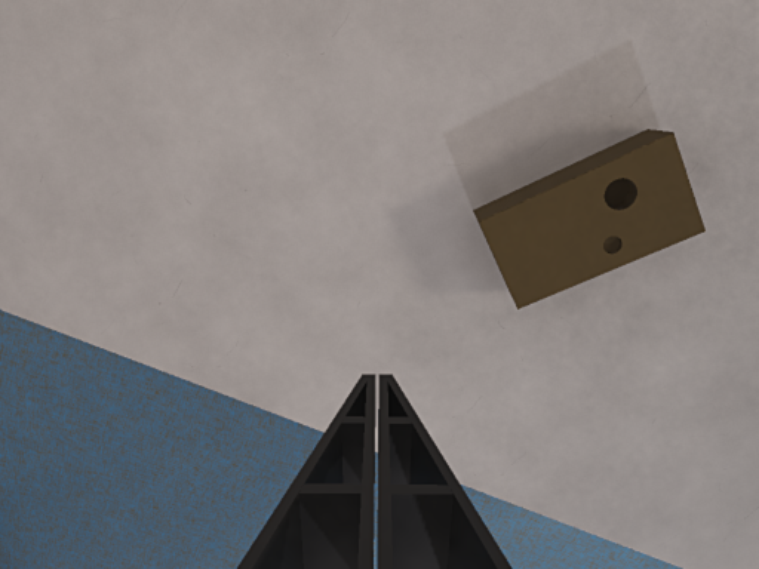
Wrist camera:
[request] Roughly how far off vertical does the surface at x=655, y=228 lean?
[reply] Approx. 90°
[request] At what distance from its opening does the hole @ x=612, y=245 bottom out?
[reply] Approx. 4 mm
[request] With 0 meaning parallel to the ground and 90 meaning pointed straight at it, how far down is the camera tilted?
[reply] Approx. 71°
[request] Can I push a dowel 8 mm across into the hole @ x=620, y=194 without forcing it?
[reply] Yes
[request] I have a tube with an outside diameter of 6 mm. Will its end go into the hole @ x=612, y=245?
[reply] Yes
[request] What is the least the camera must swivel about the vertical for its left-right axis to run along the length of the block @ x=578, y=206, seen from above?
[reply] Approx. 27°
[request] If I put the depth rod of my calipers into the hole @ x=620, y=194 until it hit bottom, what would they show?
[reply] Approx. 13 mm
